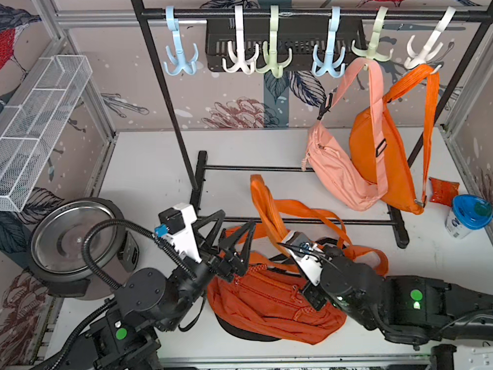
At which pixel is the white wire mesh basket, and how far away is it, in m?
(36, 120), 0.825 m
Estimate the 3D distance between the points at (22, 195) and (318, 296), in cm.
58.8
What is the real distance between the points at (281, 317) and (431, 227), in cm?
49.8
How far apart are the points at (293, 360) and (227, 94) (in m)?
0.789
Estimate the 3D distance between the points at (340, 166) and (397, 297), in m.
0.480
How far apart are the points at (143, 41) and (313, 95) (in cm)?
64.7
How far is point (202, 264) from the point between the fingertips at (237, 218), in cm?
10.5
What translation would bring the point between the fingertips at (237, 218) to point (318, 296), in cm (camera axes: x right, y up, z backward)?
13.9, -13.1, 1.8
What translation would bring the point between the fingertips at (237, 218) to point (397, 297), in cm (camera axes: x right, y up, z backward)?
23.6, -9.3, 12.1
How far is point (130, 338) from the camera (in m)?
0.512
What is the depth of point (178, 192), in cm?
107.0
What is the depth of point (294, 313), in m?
0.789
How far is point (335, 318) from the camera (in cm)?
78.8
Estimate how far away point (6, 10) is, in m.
0.802
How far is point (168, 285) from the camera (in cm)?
48.8
